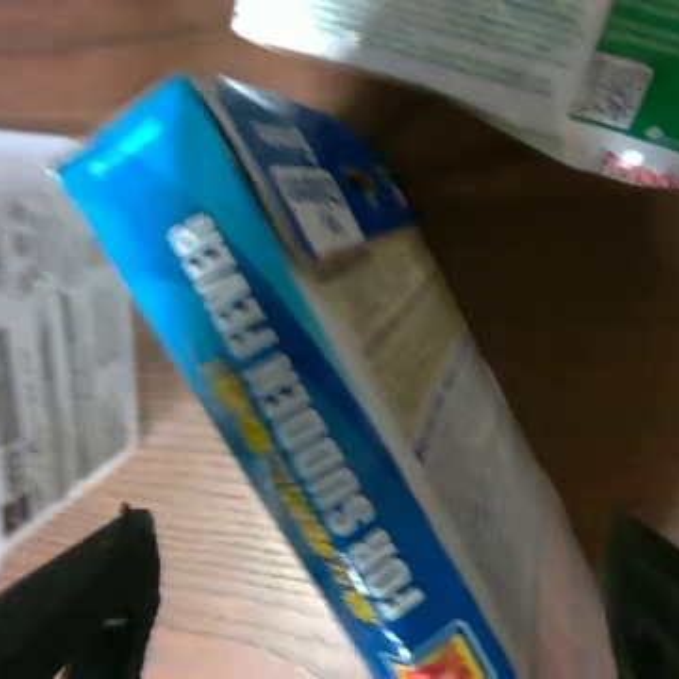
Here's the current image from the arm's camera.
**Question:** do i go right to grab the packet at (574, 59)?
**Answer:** yes

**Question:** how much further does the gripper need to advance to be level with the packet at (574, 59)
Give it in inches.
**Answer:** 3.8

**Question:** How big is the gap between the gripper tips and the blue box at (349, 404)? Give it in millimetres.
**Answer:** 27

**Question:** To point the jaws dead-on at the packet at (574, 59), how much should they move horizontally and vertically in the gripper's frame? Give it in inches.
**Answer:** 1.9 right; 2.8 up

